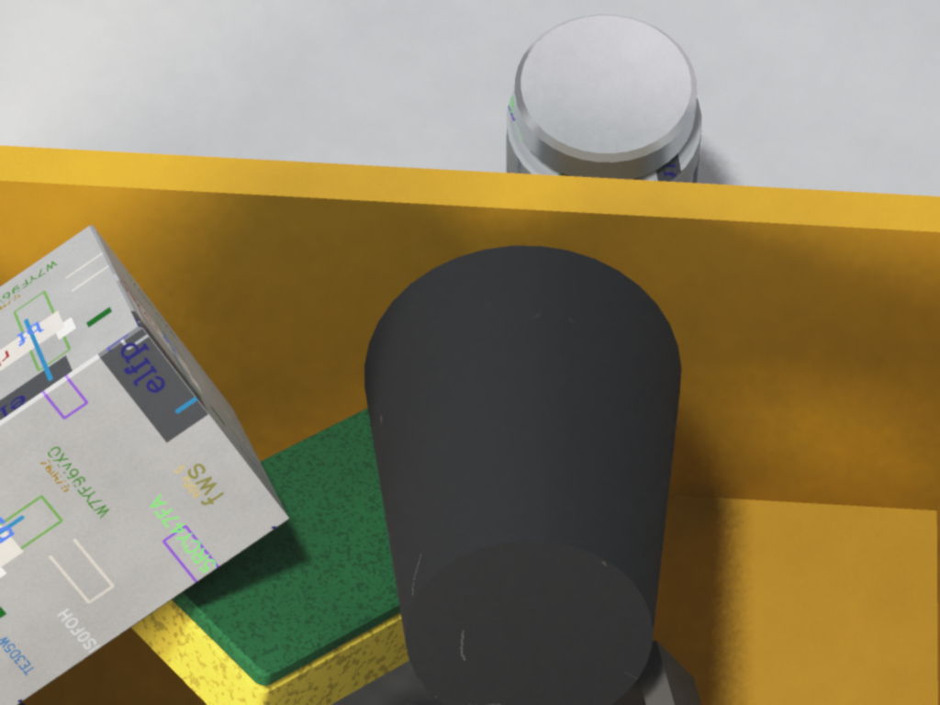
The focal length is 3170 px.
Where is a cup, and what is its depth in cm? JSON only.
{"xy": [525, 473], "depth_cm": 81.6}
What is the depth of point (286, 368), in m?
1.013
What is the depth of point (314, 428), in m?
1.045
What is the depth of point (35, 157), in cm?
93.7
